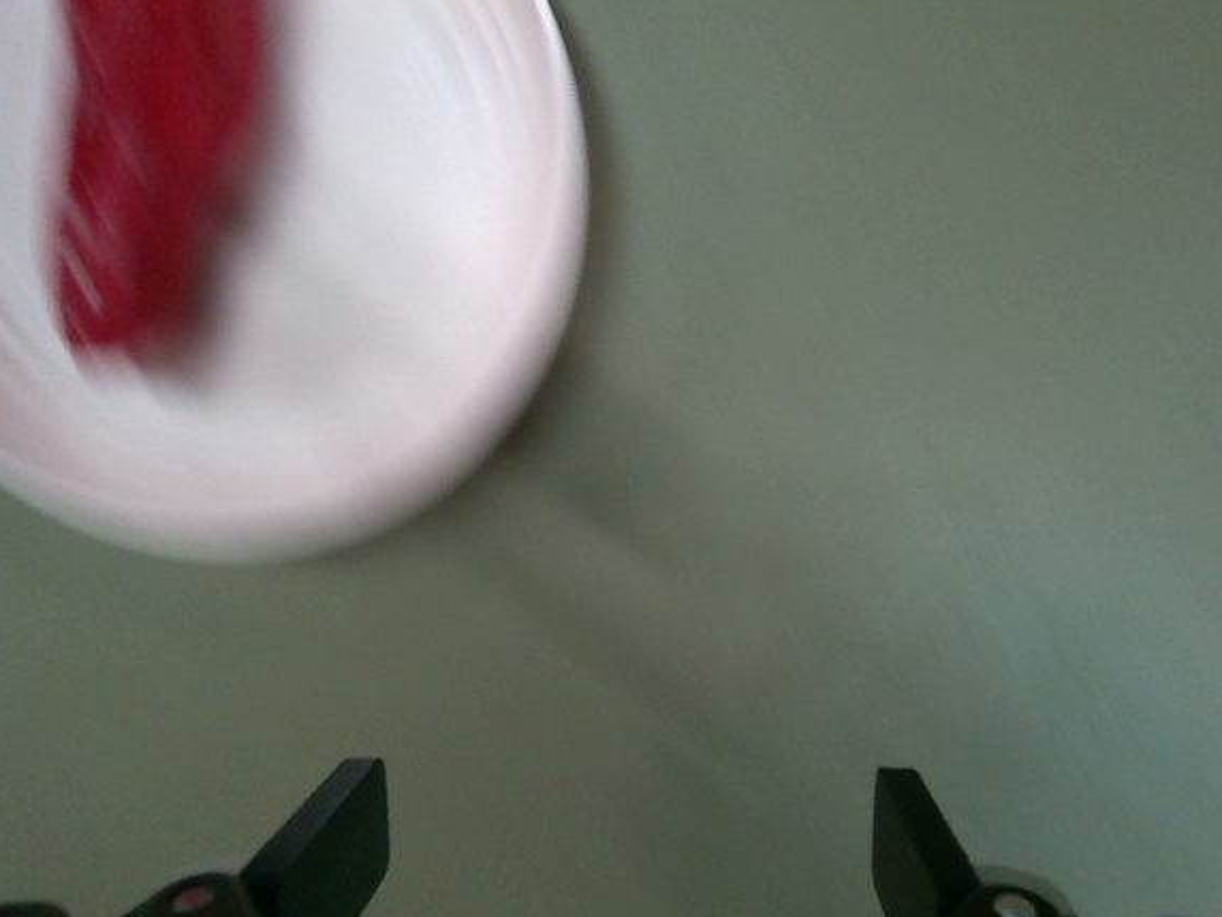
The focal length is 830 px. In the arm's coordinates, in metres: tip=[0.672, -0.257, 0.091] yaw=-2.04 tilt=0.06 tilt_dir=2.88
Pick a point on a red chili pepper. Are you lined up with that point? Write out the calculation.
Red chili pepper: at (167, 48)
Spot straight below the gripper: (645, 668)
Offset right in the image ≈ -0.108 m
Offset up in the image ≈ 0.166 m
Image right, in the arm's axes = (cos(yaw), sin(yaw)) = (cos(-2.04), sin(-2.04)) = (-0.452, -0.892)
Image up, in the arm's axes = (-sin(yaw), cos(yaw)) = (0.892, -0.452)
Move = offset right × image right + offset up × image up = -0.108 × (-0.452, -0.892) + 0.166 × (0.892, -0.452) = (0.197, 0.021) m
Goal = tip + move = (0.672, -0.257) + (0.197, 0.021) = (0.869, -0.236) m
Length of the move = √(0.197² + 0.021²) = 0.198 m
Lined up (within 0.02 m)? 0.198 ≥ 0.02, so no
